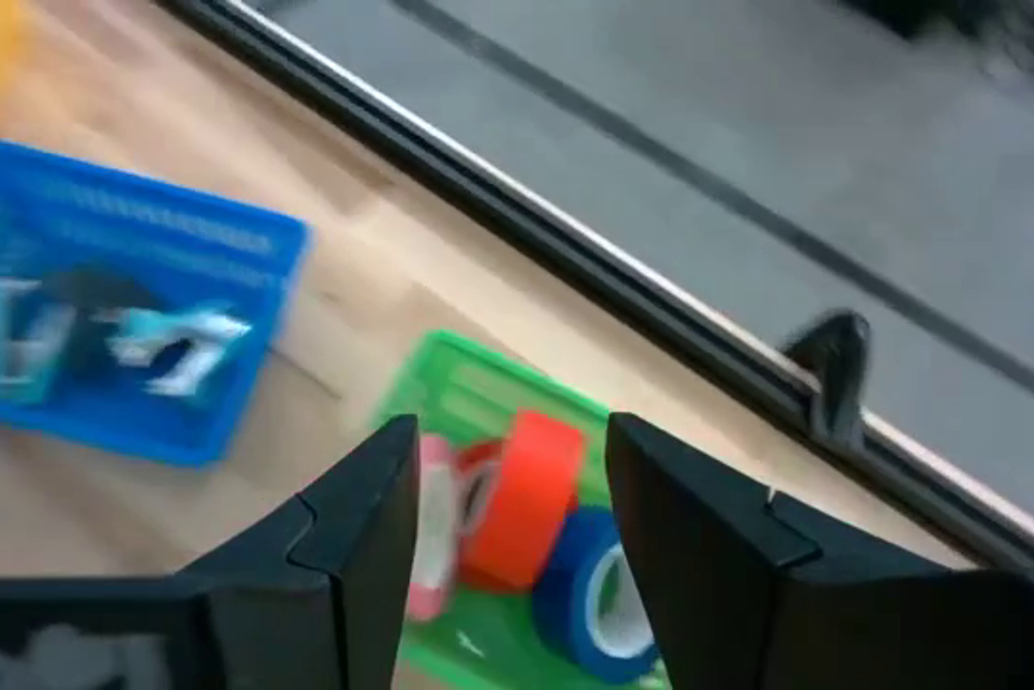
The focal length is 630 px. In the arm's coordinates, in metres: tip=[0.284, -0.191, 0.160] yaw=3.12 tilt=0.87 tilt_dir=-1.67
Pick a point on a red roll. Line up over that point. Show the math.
Red roll: pixel (527, 501)
Spot straight below the gripper: (460, 574)
Error right in the image ≈ 0.020 m
Error up in the image ≈ 0.018 m
Image right, in the arm's axes = (cos(yaw), sin(yaw)) = (cos(3.12), sin(3.12)) = (-1.000, 0.022)
Image up, in the arm's axes = (-sin(yaw), cos(yaw)) = (-0.022, -1.000)
Move = error right × image right + error up × image up = 0.020 × (-1.000, 0.022) + 0.018 × (-0.022, -1.000) = (-0.020, -0.018) m
Target = tip + move = (0.284, -0.191) + (-0.020, -0.018) = (0.264, -0.209) m
Distance to move = √((-0.020)² + (-0.018)²) = 0.027 m
Already lined up (within 0.02 m)? 0.027 ≥ 0.02, so no
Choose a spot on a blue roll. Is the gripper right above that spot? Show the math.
Blue roll: pixel (596, 587)
Spot straight below the gripper: (460, 574)
Error right in the image ≈ 0.049 m
Error up in the image ≈ -0.005 m
Image right, in the arm's axes = (cos(yaw), sin(yaw)) = (cos(3.12), sin(3.12)) = (-1.000, 0.022)
Image up, in the arm's axes = (-sin(yaw), cos(yaw)) = (-0.022, -1.000)
Move = error right × image right + error up × image up = 0.049 × (-1.000, 0.022) + (-0.005) × (-0.022, -1.000) = (-0.049, 0.006) m
Target = tip + move = (0.284, -0.191) + (-0.049, 0.006) = (0.235, -0.185) m
Distance to move = √((-0.049)² + 0.006²) = 0.049 m
Lined up (within 0.02 m)? 0.049 ≥ 0.02, so no
